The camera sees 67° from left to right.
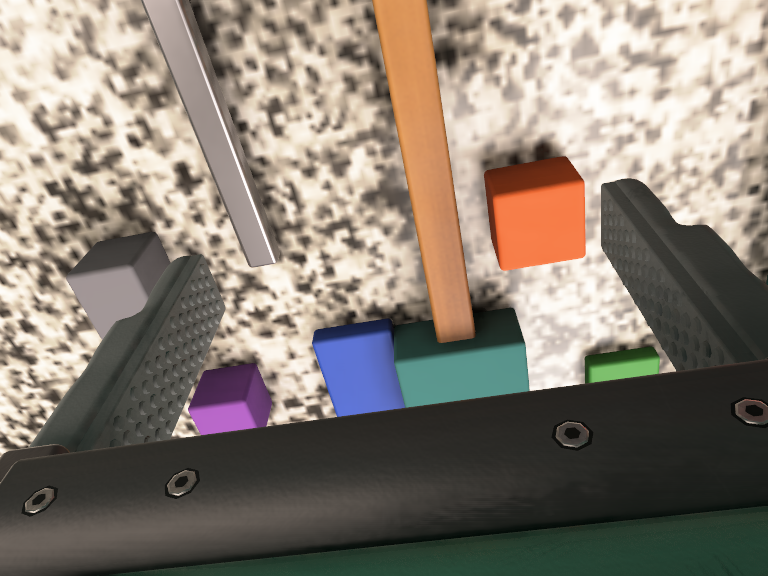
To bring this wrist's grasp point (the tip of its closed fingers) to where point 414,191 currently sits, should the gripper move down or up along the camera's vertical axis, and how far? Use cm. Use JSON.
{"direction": "up", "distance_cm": 2.7}

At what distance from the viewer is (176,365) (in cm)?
13.9

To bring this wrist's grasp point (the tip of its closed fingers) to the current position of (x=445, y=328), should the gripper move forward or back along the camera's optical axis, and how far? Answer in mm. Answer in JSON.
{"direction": "forward", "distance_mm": 99}

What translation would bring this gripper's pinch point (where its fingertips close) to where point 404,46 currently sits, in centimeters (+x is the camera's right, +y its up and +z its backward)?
(0.3, 7.3, -3.6)

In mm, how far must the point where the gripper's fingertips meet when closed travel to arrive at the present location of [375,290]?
114

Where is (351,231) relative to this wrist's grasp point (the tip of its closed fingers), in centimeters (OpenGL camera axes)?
(-1.9, 1.5, -9.6)

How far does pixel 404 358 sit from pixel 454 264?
0.050 metres

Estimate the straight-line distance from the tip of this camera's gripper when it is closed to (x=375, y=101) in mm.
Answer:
91

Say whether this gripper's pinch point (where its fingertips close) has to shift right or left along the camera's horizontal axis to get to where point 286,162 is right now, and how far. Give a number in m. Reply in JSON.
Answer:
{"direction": "left", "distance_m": 0.046}

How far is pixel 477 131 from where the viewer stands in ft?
0.771

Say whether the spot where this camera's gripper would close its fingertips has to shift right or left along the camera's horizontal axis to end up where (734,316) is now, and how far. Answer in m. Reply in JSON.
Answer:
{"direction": "right", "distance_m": 0.055}

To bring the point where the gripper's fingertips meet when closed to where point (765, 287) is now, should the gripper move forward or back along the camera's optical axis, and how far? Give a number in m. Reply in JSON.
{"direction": "back", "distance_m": 0.060}

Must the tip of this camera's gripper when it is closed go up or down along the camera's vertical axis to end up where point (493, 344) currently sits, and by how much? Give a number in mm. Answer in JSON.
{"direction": "down", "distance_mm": 36}

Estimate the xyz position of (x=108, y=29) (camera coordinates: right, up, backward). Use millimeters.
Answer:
(-103, 97, -216)

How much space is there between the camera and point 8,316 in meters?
0.289

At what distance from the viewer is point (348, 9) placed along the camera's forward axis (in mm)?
211

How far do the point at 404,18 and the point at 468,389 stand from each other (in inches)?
6.36

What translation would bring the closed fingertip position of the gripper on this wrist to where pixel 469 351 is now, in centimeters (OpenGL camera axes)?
(3.4, -3.9, -9.5)

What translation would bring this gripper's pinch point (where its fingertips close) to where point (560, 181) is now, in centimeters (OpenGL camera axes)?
(6.3, 3.0, -5.5)
